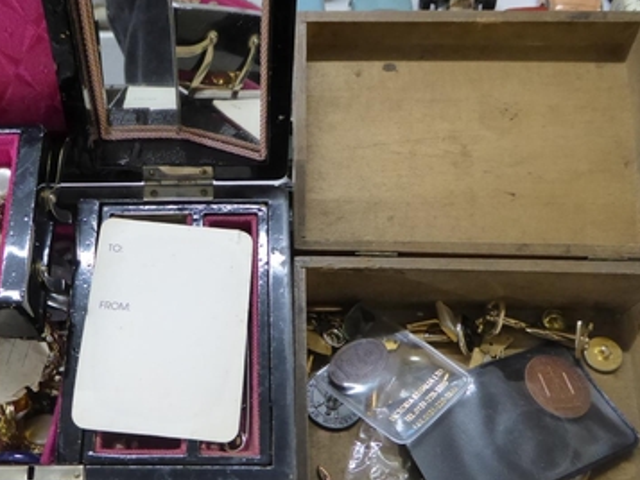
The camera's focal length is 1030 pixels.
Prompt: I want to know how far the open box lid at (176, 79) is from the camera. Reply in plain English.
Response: I'd say 0.478 m.

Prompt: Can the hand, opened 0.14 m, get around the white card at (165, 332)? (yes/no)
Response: Yes.

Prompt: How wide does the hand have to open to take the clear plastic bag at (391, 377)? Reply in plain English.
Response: That'd be about 0.050 m.

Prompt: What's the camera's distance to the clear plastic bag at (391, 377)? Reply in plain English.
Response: Looks like 0.529 m.

